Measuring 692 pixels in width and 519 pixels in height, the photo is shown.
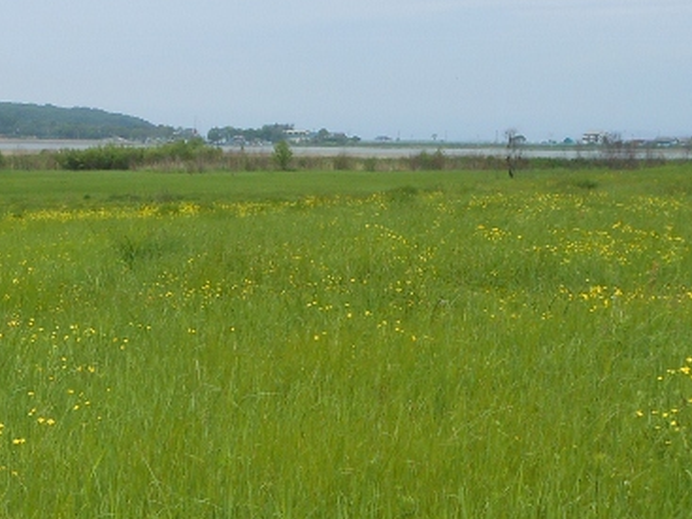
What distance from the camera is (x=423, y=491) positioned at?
4462 mm

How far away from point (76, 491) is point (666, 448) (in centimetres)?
281

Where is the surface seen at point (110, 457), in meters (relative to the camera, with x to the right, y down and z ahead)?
(-1.14, 0.95, 4.75)

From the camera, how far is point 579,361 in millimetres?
7096

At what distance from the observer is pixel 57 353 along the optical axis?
736cm

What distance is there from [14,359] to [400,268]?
6.34 meters

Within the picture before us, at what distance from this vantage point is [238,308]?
9623mm

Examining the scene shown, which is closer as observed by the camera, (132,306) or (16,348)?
(16,348)

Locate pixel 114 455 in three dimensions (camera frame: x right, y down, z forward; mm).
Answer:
(-1127, 952, 4786)

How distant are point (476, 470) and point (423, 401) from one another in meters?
1.35

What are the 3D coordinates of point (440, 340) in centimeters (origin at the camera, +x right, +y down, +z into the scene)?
(70, 63, 784)

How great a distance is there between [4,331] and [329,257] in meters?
5.72

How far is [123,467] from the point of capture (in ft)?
15.3

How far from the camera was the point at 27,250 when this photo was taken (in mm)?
15964

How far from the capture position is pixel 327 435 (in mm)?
5165

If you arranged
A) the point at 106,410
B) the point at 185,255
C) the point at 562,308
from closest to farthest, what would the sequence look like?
the point at 106,410 → the point at 562,308 → the point at 185,255

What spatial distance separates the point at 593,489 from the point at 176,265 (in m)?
9.34

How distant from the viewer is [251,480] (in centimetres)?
448

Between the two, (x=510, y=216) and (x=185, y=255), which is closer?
(x=185, y=255)

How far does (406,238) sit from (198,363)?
30.2 feet

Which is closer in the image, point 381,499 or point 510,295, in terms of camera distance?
point 381,499

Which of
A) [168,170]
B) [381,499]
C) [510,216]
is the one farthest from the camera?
[168,170]

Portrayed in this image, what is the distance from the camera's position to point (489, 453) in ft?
16.2
